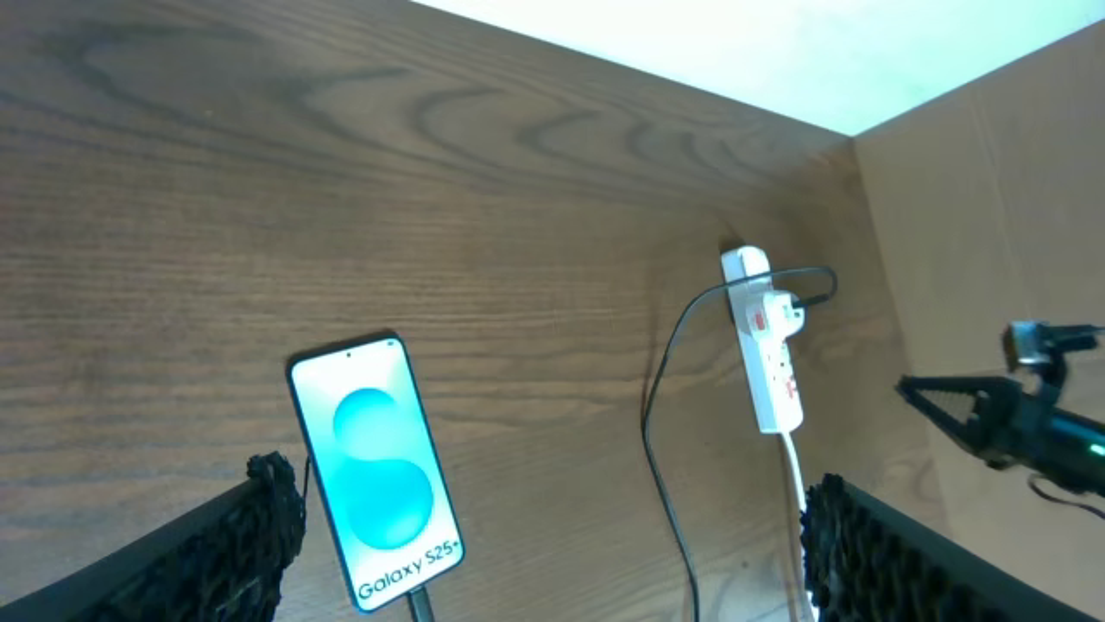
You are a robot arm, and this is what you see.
> is the phone less than 0.04 m across
no
> To place the white adapter at the phone, which direction across the image would it travel, left or right?
left
> Along the camera's depth axis, is the white adapter closer or farther than the phone?
farther
